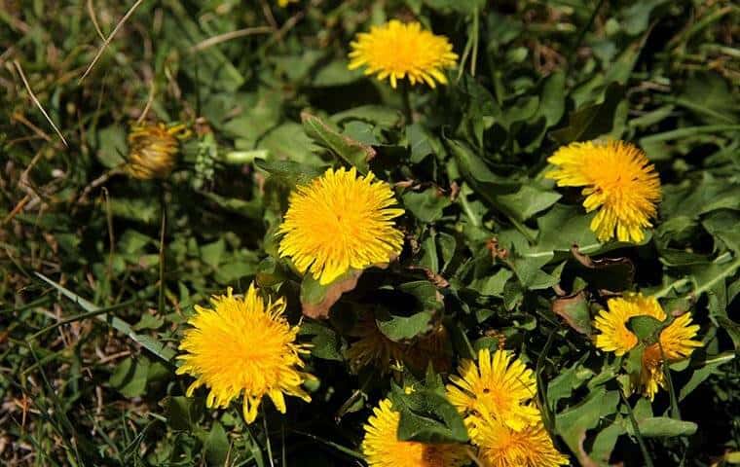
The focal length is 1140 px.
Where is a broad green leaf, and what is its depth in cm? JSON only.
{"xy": [338, 142], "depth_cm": 38.4}
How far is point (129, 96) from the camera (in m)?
0.490
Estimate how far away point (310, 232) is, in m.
0.361
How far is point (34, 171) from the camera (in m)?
0.459
